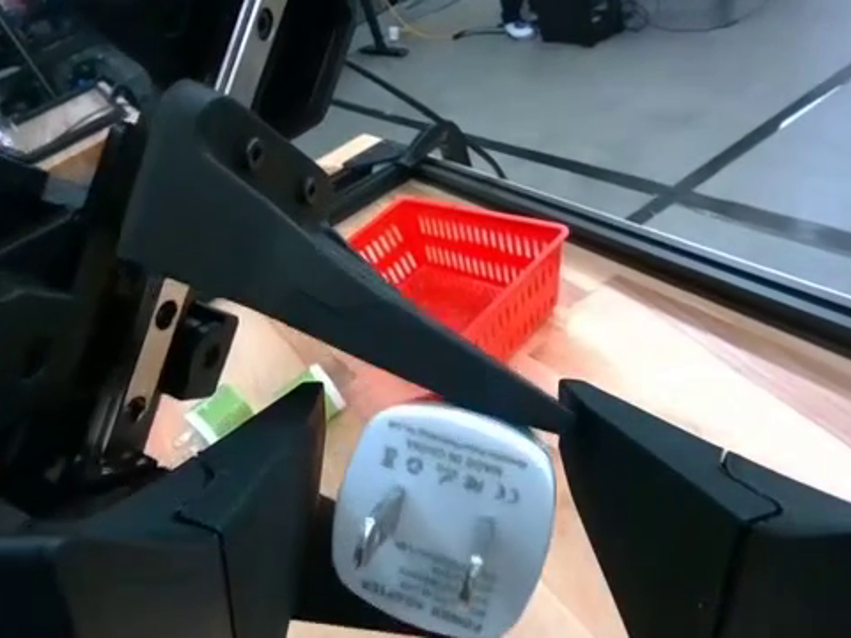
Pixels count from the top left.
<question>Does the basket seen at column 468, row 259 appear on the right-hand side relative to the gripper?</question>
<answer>Yes.</answer>
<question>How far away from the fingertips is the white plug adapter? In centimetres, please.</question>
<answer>About 3.1 centimeters.</answer>
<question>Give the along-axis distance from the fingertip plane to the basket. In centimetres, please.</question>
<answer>About 31.3 centimeters.</answer>
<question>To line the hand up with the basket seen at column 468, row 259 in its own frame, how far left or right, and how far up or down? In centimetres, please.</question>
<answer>Right 4.1 centimeters, down 5.5 centimeters.</answer>
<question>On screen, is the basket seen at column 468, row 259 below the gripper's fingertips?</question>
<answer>No.</answer>
